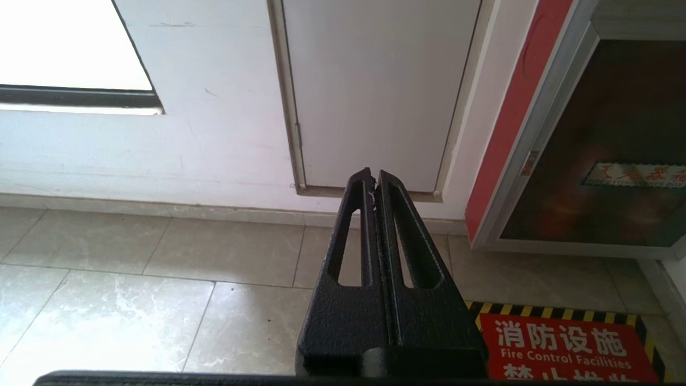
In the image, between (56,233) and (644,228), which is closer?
(644,228)

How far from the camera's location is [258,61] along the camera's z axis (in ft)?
3.219

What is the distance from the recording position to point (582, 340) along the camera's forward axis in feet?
3.728

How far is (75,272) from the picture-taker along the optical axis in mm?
1338

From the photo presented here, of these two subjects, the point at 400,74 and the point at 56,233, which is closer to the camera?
the point at 400,74

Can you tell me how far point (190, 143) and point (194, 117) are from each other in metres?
0.122

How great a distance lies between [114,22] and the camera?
3.292ft

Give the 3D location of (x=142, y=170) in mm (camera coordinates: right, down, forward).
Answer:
(-768, -88, 1342)

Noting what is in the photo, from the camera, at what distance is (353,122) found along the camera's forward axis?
3.723ft

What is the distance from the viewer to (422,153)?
1206 millimetres

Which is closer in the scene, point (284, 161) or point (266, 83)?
point (266, 83)

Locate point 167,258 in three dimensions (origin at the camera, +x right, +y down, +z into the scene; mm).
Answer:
(-690, 257, 1371)

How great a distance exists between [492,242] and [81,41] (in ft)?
4.738

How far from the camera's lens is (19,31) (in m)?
1.055

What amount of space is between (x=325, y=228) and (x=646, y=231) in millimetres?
1090

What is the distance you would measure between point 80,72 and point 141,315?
838mm

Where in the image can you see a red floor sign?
(564, 350)

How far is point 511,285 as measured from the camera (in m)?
1.271
